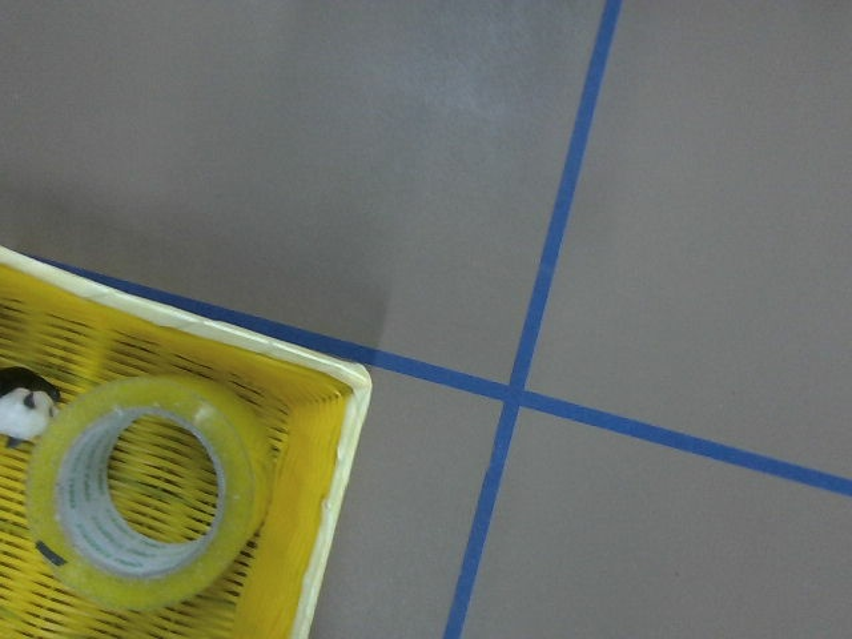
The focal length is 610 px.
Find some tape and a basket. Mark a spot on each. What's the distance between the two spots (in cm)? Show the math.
Tape: pixel (113, 565), depth ≈ 31.1 cm
Basket: pixel (84, 333), depth ≈ 36.0 cm
Offset in the image plane ≈ 12.4 cm
Depth offset = 36.0 - 31.1 = 4.9 cm
Total distance = √(offset in the image plane² + depth offset²) = √(12.4² + 4.9²) = 13.3 cm
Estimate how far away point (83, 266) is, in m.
0.366
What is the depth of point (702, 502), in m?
0.387
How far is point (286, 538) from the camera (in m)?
0.325
